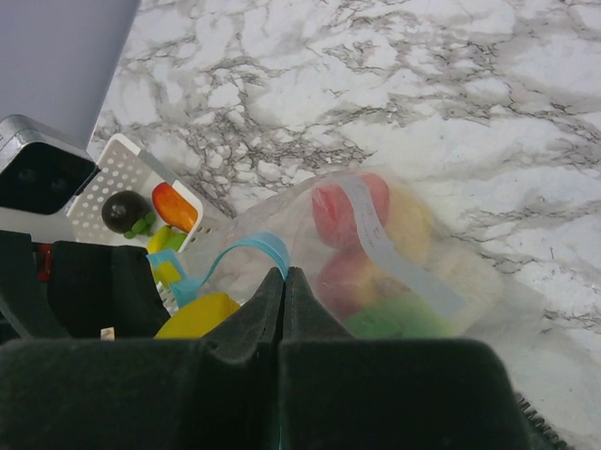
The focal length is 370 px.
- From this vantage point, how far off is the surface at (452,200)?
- Estimated at 15.0 inches.
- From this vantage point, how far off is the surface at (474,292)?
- Estimated at 13.5 inches.
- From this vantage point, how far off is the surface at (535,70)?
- Estimated at 14.4 inches.
